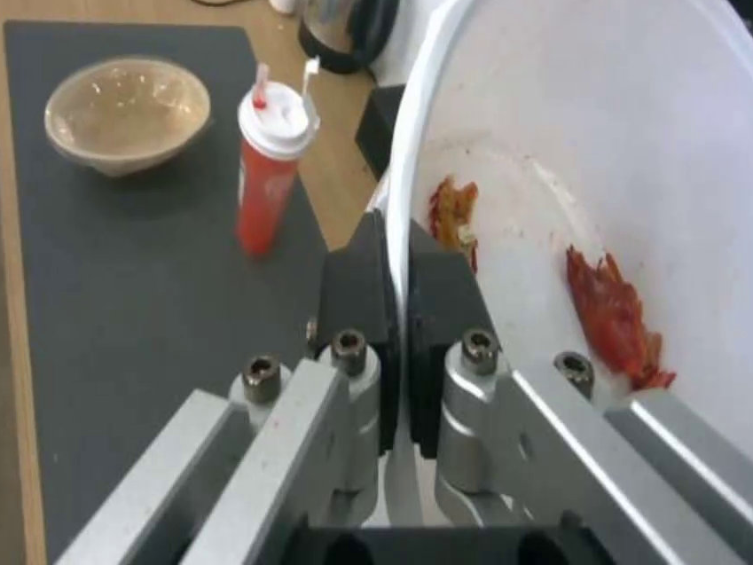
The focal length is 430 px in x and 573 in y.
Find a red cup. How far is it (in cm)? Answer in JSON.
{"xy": [271, 176], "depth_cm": 53.5}
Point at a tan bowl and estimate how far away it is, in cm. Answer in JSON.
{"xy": [128, 112], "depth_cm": 64.9}
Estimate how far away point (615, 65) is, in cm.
19.3
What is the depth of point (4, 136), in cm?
58.9
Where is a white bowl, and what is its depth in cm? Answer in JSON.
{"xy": [617, 184], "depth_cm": 21.6}
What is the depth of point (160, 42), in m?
0.779
